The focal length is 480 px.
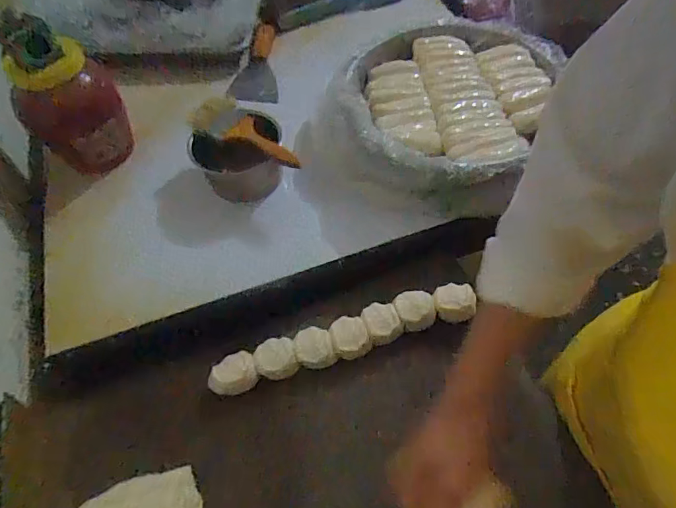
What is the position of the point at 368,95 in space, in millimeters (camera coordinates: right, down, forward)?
(50, -254, 760)

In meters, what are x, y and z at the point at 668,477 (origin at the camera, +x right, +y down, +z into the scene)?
(0.283, 0.191, 0.393)

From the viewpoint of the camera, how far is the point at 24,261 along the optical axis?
730mm

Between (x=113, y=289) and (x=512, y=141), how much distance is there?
646mm

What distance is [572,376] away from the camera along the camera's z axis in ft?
1.816

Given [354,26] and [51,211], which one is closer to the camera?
[51,211]

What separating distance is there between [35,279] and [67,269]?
1.76 inches

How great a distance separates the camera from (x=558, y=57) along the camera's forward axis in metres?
0.772

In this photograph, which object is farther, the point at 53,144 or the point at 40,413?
the point at 53,144

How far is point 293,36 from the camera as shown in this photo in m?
0.989

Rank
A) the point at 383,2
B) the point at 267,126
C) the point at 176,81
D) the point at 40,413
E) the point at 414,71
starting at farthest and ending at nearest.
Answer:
1. the point at 383,2
2. the point at 176,81
3. the point at 414,71
4. the point at 267,126
5. the point at 40,413

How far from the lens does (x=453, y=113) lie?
729mm

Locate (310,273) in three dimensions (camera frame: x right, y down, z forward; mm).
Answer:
(-35, 25, 662)

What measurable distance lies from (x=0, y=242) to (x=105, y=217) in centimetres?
13.3

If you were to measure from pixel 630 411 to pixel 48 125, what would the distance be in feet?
2.691

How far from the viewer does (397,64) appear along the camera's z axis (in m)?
0.808

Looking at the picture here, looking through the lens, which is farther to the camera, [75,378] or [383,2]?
[383,2]

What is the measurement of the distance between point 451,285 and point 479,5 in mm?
1604

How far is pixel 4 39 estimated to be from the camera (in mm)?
658

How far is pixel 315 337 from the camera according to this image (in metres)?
0.634

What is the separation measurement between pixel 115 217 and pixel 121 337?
232 millimetres

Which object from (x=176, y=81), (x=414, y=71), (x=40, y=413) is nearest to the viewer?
(x=40, y=413)

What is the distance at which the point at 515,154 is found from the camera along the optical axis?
2.144 ft
